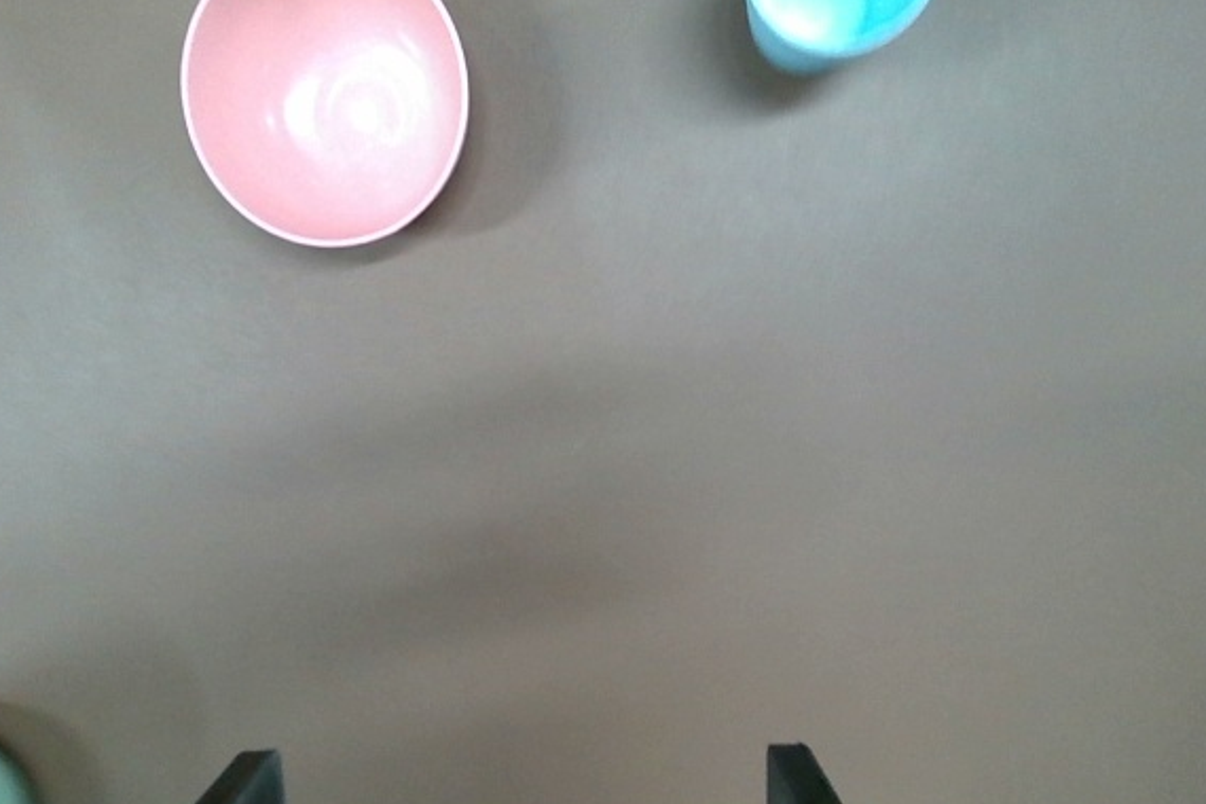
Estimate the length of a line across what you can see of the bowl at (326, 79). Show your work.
Real span: about 13.2 cm
Edges: (183, 97), (468, 97)
Span in the image = 468 - 183 = 285 px
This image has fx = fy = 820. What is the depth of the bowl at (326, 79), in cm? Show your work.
Depth = focal length * real span / span in the image = 820 * 13.2 / 285 = 38.0 cm
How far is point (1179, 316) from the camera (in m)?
0.396
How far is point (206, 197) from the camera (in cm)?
43.4
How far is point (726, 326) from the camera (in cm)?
42.1
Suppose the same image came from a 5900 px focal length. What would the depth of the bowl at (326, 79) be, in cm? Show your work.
Depth = focal length * real span / span in the image = 5900 * 13.2 / 285 = 273.3 cm
